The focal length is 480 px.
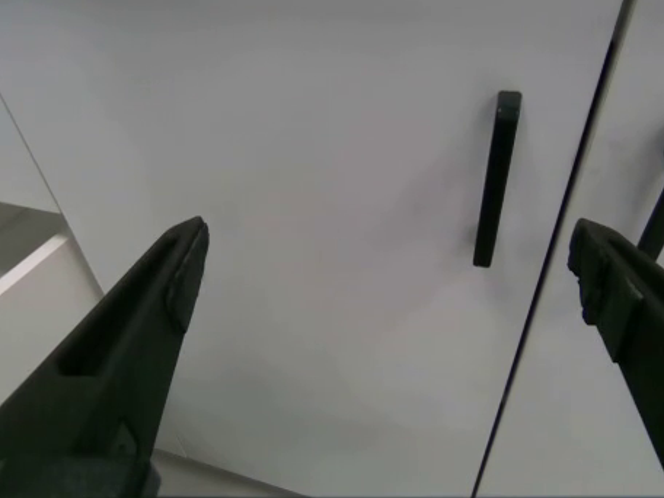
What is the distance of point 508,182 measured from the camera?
0.257 m

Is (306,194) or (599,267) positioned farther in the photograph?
(306,194)

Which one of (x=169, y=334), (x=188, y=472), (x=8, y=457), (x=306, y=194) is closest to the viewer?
(x=8, y=457)

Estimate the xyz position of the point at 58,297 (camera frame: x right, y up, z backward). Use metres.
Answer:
(-0.254, -0.045, -0.455)

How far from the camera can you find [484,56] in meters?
0.219

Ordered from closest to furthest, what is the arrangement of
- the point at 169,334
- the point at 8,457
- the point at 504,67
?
the point at 8,457 → the point at 169,334 → the point at 504,67

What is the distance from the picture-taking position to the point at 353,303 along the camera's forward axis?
14.21 inches

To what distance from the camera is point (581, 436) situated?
15.03 inches

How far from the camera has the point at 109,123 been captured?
0.329 metres

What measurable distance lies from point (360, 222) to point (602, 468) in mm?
316

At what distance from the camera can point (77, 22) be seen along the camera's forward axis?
0.285m

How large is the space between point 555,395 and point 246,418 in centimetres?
34.0

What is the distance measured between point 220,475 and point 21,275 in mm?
434

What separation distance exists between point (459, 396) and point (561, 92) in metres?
0.267

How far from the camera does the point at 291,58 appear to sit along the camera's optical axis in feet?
0.829

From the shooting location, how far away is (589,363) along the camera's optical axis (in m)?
0.328

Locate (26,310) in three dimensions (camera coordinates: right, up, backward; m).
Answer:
(-0.266, -0.054, -0.428)

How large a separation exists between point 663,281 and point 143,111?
0.305 metres

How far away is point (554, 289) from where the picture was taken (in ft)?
0.976

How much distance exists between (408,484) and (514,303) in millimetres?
317

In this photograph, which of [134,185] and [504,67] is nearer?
[504,67]

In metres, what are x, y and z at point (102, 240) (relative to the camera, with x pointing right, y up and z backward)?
(-0.199, 0.007, -0.423)
